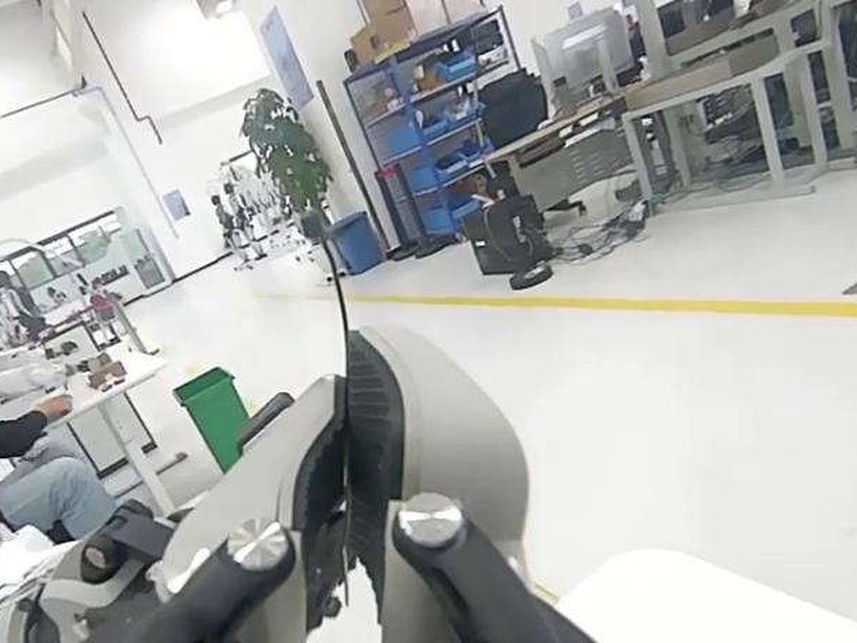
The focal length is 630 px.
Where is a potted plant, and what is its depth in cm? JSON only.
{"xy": [284, 151], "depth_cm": 549.3}
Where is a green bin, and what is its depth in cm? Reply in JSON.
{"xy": [209, 399], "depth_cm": 265.9}
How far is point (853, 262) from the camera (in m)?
2.239
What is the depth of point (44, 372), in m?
2.458
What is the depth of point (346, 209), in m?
5.586
